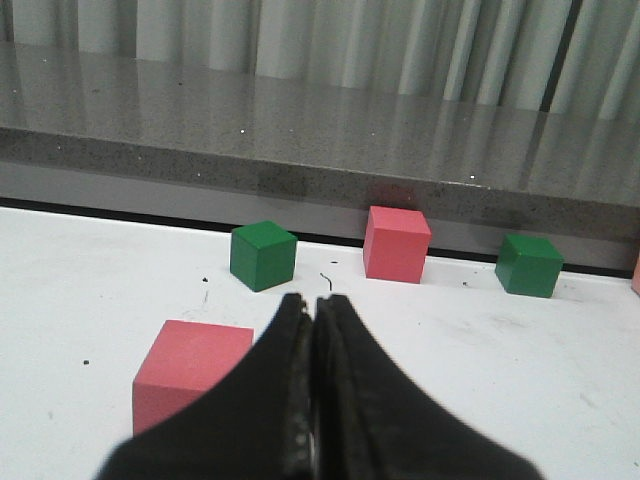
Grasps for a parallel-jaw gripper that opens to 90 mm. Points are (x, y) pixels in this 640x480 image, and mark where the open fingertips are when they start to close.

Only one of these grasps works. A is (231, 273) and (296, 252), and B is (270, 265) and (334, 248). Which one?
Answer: A

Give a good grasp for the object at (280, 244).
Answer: [[217, 255], [306, 266]]

